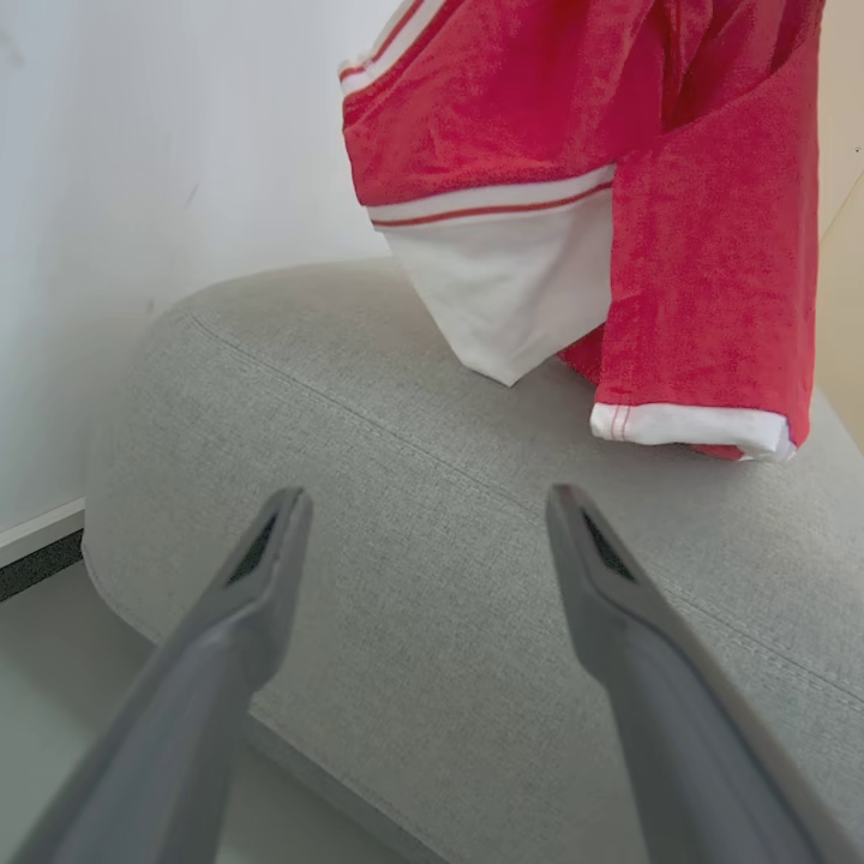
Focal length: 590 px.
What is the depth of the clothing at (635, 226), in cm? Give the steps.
Physical size ≈ 20.7 cm
Edges: (372, 221), (816, 230)
Size in the image = √((816 - 372)² + (230 - 221)²) = 444 px
Distance = focal length · physical size / size in the image = 590 · 20.7 / 444 = 27.5 cm
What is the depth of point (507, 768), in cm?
30.0
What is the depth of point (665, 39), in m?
0.25
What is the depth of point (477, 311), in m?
0.33
